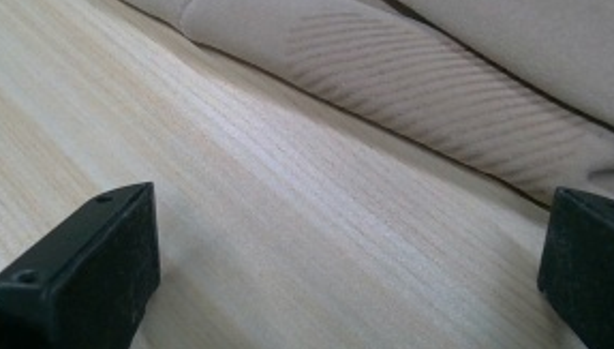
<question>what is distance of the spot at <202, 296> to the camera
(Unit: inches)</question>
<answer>4in.</answer>
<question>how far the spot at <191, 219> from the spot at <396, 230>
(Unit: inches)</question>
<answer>2in.</answer>
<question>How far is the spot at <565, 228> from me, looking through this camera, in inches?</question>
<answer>3in.</answer>
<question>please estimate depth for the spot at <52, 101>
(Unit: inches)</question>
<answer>5in.</answer>
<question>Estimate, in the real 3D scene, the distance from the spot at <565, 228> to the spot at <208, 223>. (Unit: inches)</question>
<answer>3in.</answer>
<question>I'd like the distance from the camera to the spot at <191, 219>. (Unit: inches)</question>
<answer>4in.</answer>
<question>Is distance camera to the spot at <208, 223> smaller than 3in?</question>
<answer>Nope.</answer>
